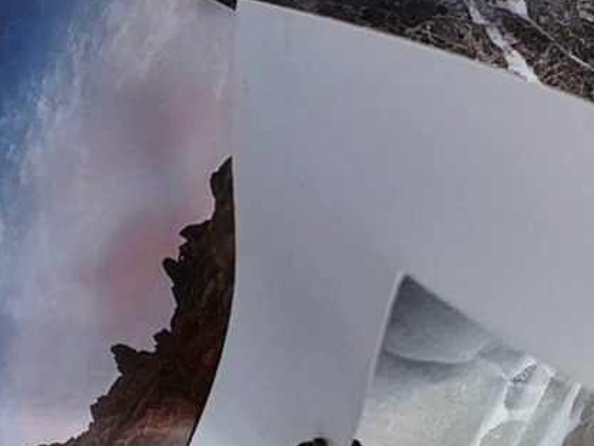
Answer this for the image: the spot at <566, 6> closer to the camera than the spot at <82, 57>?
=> nope
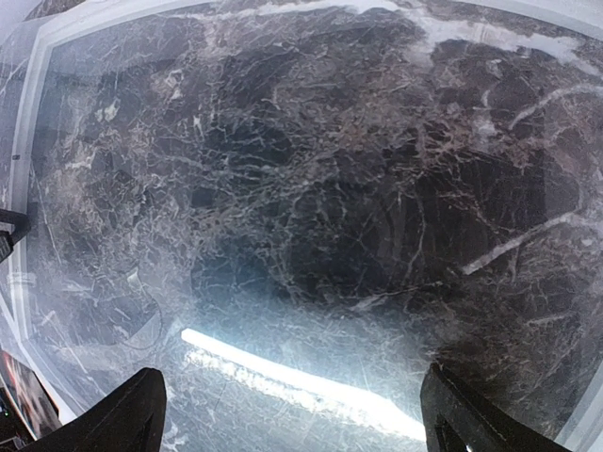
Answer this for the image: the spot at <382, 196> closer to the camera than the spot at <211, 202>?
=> yep
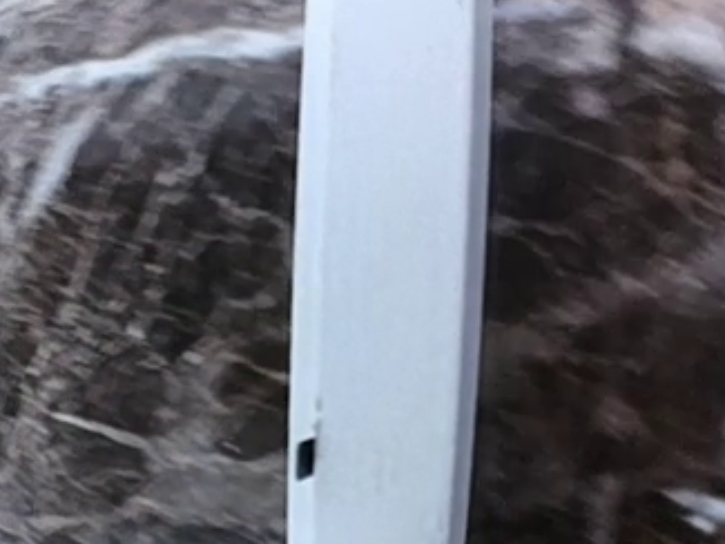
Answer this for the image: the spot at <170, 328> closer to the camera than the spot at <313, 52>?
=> nope
